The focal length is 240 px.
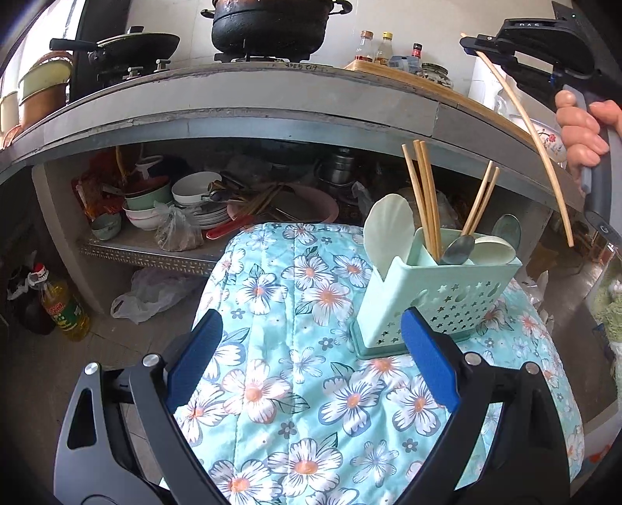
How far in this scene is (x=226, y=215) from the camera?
0.600 m

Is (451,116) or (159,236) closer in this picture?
(451,116)

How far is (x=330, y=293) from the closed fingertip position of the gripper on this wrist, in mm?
182

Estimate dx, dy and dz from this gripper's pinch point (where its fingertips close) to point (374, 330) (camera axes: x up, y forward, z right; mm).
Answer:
(-50, 95, 63)

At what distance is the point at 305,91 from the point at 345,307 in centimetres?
28.4

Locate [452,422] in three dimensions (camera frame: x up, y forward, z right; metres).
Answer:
(-0.048, 0.043, 0.038)

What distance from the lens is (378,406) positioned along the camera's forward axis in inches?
7.92

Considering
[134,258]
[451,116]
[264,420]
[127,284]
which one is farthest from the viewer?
[127,284]

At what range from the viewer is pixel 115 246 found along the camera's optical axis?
1.688 ft

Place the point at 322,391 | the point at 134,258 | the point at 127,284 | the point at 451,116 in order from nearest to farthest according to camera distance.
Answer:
1. the point at 322,391
2. the point at 451,116
3. the point at 134,258
4. the point at 127,284

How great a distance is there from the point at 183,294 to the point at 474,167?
0.960m

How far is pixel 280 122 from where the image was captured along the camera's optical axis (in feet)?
0.997

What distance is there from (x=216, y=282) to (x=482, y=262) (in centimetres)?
34.2

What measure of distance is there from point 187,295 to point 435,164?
2.976ft

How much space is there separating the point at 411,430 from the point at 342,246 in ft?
0.956

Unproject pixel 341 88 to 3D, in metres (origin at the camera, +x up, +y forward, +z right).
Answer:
(0.202, 0.255, 0.037)

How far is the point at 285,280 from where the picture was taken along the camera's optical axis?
1.055 feet

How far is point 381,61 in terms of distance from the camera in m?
0.574

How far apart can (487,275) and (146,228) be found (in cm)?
75.1

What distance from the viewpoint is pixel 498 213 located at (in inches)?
20.37

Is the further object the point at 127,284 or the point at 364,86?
the point at 127,284

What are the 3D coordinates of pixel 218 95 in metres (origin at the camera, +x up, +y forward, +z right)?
(0.202, 0.254, -0.125)

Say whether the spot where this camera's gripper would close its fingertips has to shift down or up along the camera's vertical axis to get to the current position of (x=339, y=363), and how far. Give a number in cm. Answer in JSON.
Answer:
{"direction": "down", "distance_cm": 9.1}

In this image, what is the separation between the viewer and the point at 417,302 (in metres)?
0.202

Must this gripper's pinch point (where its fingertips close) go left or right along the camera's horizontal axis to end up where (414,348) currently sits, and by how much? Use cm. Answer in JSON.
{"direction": "right", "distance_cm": 4.7}

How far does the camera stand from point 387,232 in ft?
0.728
